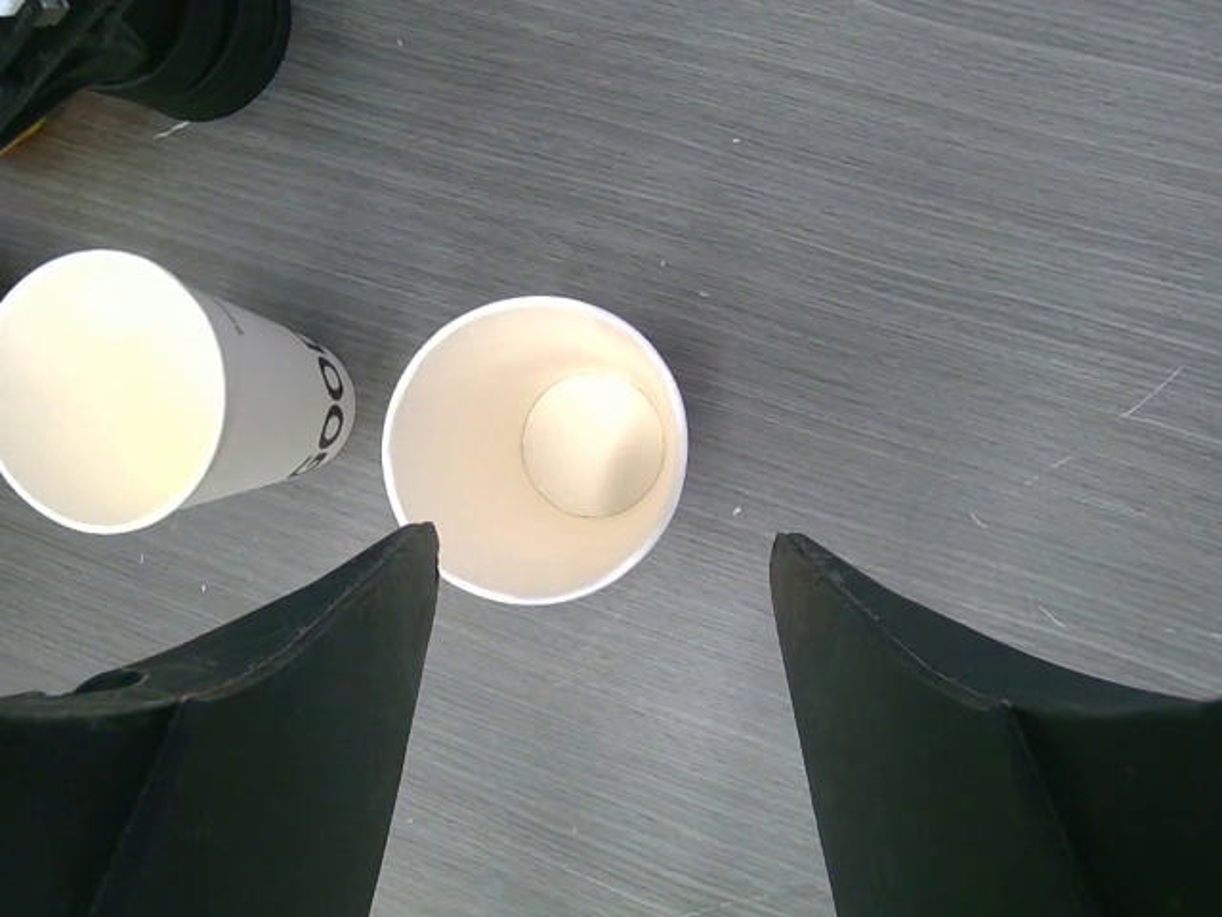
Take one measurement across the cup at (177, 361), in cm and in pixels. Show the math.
True size ≈ 7.0 cm
Edge pixels: (177, 279), (177, 509)
Apparent size = 509 - 279 = 230 px
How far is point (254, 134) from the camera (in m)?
0.337
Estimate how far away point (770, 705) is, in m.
0.312
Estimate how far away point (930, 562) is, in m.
0.301
